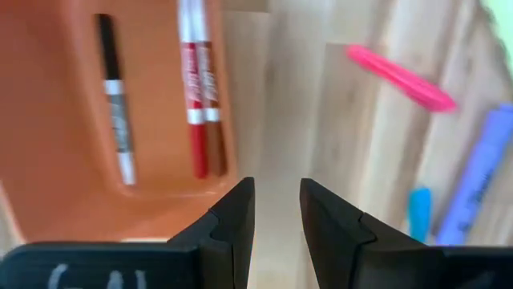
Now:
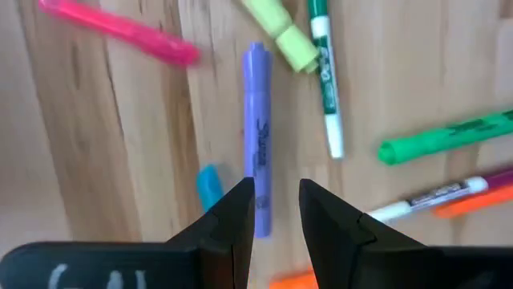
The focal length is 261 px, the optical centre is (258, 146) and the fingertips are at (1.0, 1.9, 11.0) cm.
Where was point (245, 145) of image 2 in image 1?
[465, 180]
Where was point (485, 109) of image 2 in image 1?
out of view
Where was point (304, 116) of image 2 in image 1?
out of view
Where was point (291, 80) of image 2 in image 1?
out of view
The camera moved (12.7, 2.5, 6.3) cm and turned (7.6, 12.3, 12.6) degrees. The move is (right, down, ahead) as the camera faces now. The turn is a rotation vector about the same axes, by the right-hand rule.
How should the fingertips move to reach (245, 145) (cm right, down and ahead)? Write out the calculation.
Same point in image 1: (465, 180)
Lens distortion: small
With the camera's turn undone = (465, 180) rotated by (-7.6, -12.3, -12.6) degrees = (394, 174)
Disparity in x = 394 − 245 = 149 px
Pixels from centre = 394 − 258 = 136 px
Depth = (focal length × move right − pixels from centre × move ahead) ÷ disparity = (261 × 12.7 − 136 × 6.3) ÷ 149 = (3314.7 − 856.8) ÷ 149 = 2457.9 ÷ 149 = 16.5 cm
Right of the camera = (x − centre x) × depth ÷ focal length = (245 − 258) × 16.5 ÷ 261 = -0.8 cm
Down from the camera = (y − centre y) × depth ÷ focal length = (145 − 146) × 16.5 ÷ 261 = -0.1 cm
Offset = (right, down, depth) − fingertips = (-0.8, -0.1, 16.5) − (1.0, 1.9, 11.0) = (-1.8, -2.0, 5.5) cm
Would closing now pinch that exact spot? no
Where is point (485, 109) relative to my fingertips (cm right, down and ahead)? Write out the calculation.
Same point in image 1: out of view, so can't triangulate
Depth ≈ 19.4 cm
Right of the camera ≈ 17.2 cm
Down from the camera ≈ -2.8 cm
Offset = (right, down, depth) − fingertips = (17.2, -2.8, 19.4) − (1.0, 1.9, 11.0) = (16.2, -4.7, 8.4) cm
Would closing now pinch that exact spot? no
